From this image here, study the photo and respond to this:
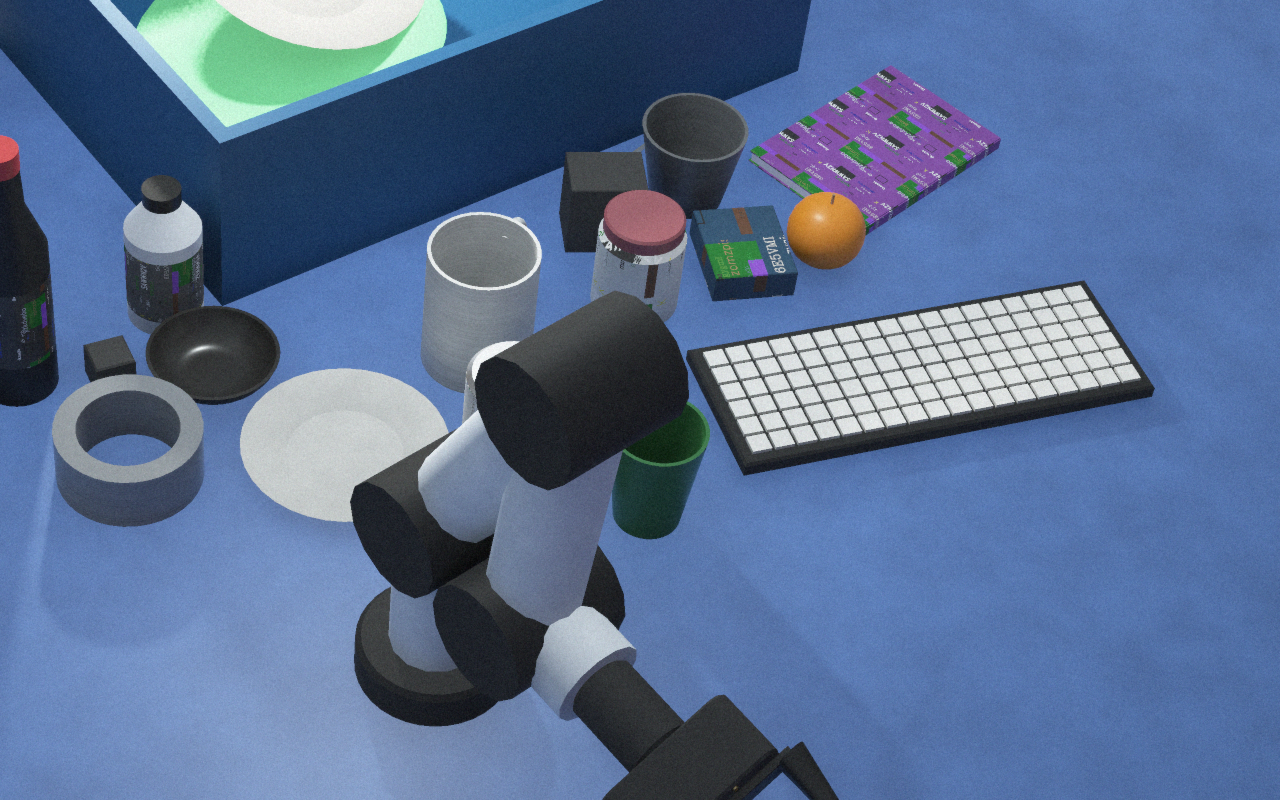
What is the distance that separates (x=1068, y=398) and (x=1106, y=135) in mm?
361

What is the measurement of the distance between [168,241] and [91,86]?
217 mm

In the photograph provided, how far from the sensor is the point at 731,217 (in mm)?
2154

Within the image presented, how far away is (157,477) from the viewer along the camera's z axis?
1.860 metres

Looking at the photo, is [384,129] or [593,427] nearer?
[593,427]

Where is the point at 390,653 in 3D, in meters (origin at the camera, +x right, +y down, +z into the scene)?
(-0.173, 0.176, 1.788)

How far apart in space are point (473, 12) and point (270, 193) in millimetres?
415

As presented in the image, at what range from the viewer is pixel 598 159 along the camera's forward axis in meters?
2.123

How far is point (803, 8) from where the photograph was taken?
2.287 metres

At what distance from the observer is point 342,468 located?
1.944 m

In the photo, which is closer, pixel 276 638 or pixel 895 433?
pixel 276 638

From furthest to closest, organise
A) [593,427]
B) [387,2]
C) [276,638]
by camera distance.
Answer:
1. [387,2]
2. [276,638]
3. [593,427]

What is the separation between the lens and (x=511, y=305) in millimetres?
1958

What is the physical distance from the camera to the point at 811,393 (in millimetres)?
2034

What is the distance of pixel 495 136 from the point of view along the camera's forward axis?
2.134m

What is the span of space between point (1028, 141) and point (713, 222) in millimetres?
339

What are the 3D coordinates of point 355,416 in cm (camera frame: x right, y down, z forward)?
(-21.9, 1.3, 198.3)
